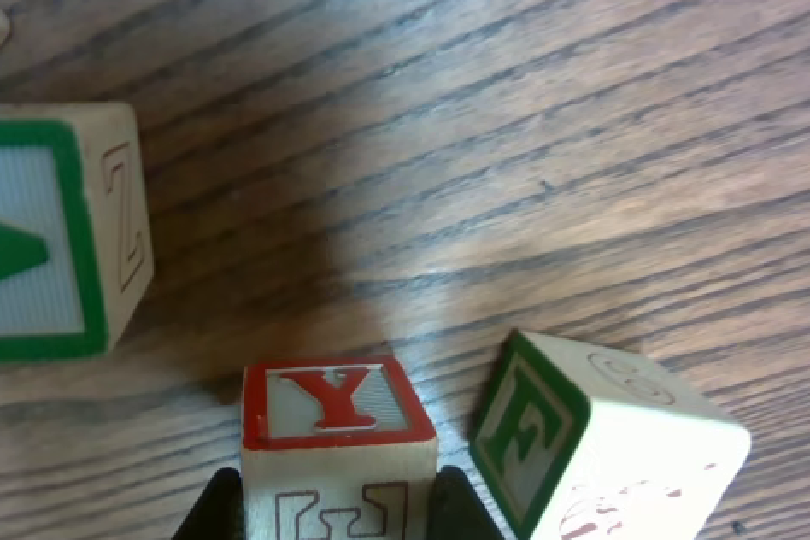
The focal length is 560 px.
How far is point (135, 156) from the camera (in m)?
0.088
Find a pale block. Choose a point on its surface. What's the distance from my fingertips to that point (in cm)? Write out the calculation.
Where the fingertips would meet: pixel (323, 500), depth ≈ 9.5 cm
Pale block: pixel (339, 436), depth ≈ 9.1 cm
Forward = object depth − fingertip depth = 9.1 − 9.5 = -0.4 cm
Right of the fingertips ≈ 0.3 cm
Down from the fingertips ≈ -1.2 cm
Total distance = √(forward² + right² + down²) = √((-0.4)² + 0.3² + (-1.2)²) = 1.3 cm
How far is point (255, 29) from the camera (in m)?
0.087
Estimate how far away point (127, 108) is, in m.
0.086
